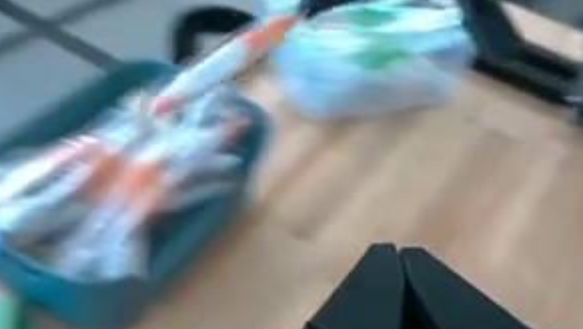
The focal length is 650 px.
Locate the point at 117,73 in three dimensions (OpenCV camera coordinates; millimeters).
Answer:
(-138, -73, 532)

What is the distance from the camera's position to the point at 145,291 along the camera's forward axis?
43.6 cm

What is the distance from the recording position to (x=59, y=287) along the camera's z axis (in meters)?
0.401

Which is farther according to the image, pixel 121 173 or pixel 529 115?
pixel 529 115

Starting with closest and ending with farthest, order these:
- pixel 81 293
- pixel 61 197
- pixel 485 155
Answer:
pixel 81 293 < pixel 61 197 < pixel 485 155

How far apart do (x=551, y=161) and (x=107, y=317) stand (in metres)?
0.449

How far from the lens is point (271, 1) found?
26.20 inches

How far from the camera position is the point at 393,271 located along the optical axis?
0.093 metres

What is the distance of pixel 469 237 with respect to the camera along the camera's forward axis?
0.550 meters

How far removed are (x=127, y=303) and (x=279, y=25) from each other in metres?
0.203

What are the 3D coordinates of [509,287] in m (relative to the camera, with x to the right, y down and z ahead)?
(0.177, 0.100, 0.513)

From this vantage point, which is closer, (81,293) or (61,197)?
(81,293)

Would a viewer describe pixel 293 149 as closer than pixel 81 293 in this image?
No

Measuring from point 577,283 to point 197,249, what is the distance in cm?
31.1

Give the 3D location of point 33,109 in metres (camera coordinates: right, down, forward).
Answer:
(-0.779, -0.166, 2.026)

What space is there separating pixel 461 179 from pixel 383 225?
4.16 inches

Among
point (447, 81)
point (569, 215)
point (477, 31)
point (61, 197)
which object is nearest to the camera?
point (477, 31)

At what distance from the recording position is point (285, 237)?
0.531 metres

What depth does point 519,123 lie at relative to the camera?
68.2cm

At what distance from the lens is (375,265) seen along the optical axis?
0.095m

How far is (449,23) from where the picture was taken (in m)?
0.657

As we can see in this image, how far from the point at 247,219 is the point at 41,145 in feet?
0.548

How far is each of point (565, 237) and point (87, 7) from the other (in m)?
2.305
